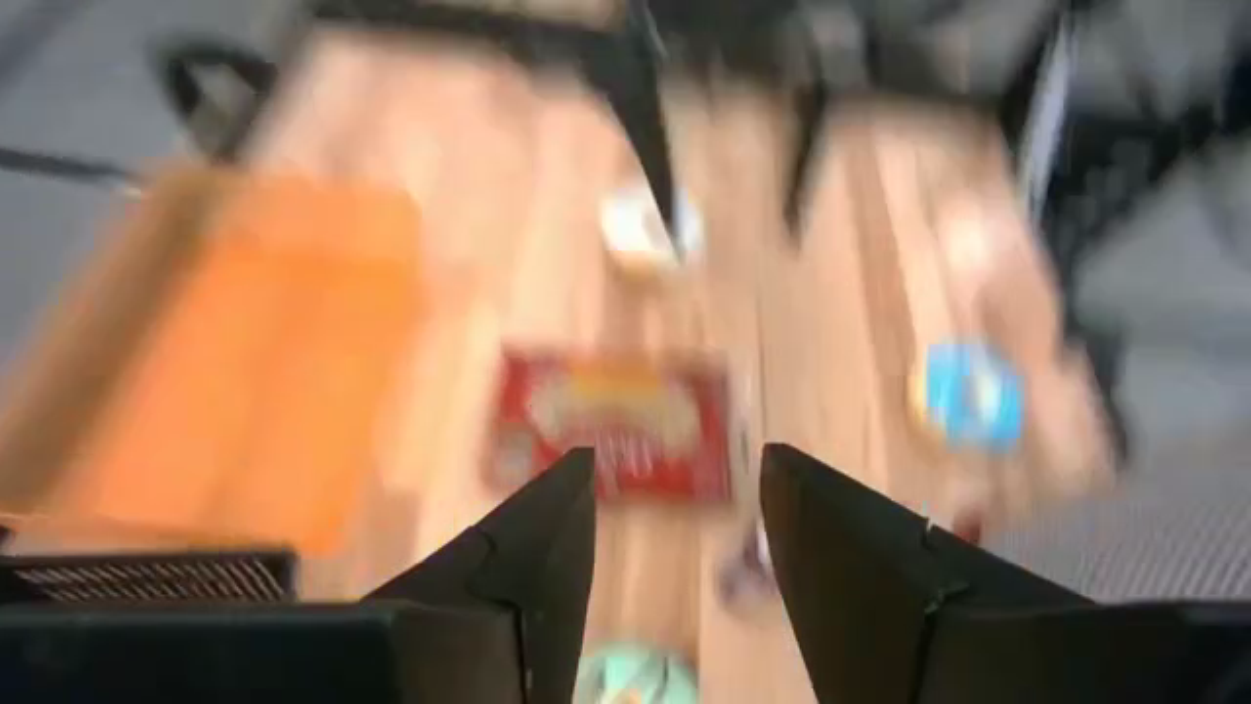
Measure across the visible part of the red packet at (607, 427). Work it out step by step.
Actual size ≈ 15.6 cm
Edge pixels: (496, 420), (728, 436)
Size in the image = √((728 − 496)² + (436 − 420)²) = 233 px
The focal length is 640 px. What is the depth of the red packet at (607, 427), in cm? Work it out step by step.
Depth = focal length × actual size ÷ size in the image = 640 × 15.6 ÷ 233 = 42.8 cm
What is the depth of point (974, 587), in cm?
6.0
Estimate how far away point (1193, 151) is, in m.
0.69
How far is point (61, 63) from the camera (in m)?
1.78
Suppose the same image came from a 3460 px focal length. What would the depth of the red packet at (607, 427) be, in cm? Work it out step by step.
Depth = focal length × actual size ÷ size in the image = 3460 × 15.6 ÷ 233 = 231.7 cm
